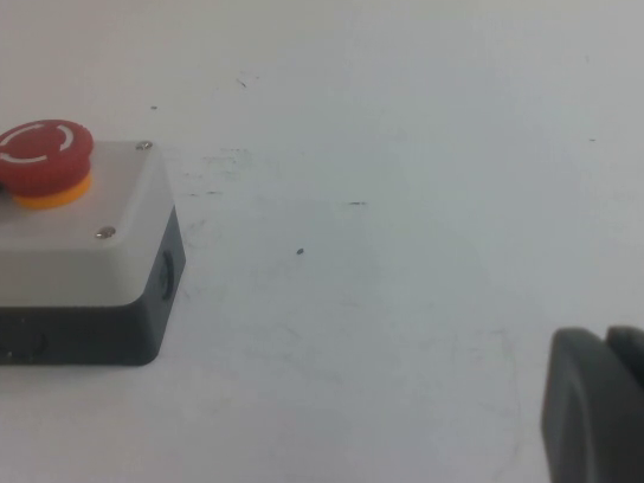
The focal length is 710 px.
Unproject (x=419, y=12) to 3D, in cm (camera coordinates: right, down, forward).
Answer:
(7.6, -17.8, 55.7)

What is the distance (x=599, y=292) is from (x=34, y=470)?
0.790 feet

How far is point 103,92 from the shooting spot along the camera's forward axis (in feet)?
1.58

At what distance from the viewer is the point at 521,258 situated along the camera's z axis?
0.34 m

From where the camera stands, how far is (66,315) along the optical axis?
28.1 cm

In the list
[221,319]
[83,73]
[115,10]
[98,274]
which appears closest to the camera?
[98,274]

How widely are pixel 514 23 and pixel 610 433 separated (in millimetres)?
516

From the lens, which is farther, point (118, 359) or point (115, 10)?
point (115, 10)

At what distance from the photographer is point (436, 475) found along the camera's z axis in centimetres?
25.3

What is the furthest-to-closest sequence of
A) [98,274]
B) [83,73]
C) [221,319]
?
[83,73] > [221,319] > [98,274]

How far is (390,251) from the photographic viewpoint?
0.35 meters

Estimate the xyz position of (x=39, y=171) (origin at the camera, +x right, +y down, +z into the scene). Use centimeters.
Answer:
(-10.4, -2.6, 26.5)

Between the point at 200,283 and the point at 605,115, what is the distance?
0.26 m

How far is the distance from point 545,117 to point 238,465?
28.4cm

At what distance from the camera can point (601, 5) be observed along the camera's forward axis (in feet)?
1.81

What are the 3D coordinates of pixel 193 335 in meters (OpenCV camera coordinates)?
(-0.056, 0.041, 0.310)

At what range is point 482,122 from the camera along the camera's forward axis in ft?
1.41

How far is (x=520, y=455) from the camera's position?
0.26m

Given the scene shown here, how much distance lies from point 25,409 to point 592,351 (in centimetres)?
24.5

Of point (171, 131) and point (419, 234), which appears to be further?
point (171, 131)

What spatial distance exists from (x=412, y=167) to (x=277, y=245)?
0.10 m

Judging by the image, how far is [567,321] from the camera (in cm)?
30.6
